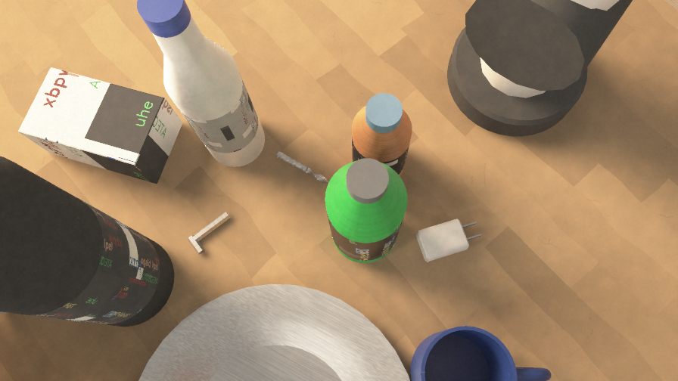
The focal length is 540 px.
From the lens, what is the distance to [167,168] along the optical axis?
56.0 centimetres

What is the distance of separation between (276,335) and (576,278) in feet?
0.952

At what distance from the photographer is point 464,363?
19.27 inches

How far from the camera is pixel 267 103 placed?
57.8 centimetres

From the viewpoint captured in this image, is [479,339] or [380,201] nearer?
[380,201]

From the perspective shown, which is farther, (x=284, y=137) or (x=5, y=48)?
(x=5, y=48)

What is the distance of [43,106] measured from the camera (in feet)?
1.704

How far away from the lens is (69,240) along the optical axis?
1.094 ft

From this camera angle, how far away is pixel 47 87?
526 mm

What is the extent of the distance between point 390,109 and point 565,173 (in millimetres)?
223

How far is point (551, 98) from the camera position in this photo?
0.531 m

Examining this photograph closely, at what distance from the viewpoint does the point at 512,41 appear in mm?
435

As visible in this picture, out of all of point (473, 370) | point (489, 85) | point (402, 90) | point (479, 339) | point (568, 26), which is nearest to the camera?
point (568, 26)

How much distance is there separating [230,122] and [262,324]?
18.9cm

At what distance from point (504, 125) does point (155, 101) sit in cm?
34.3

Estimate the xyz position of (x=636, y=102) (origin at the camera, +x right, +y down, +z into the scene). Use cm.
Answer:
(31.3, -9.3, 56.4)

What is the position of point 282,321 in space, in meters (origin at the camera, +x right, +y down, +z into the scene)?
(-0.052, 0.122, 0.499)

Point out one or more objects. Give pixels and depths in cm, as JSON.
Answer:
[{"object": "charger", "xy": [443, 240], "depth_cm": 50.9}, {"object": "box", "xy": [102, 125], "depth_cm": 51.2}, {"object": "bottle", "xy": [204, 84], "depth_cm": 40.9}]
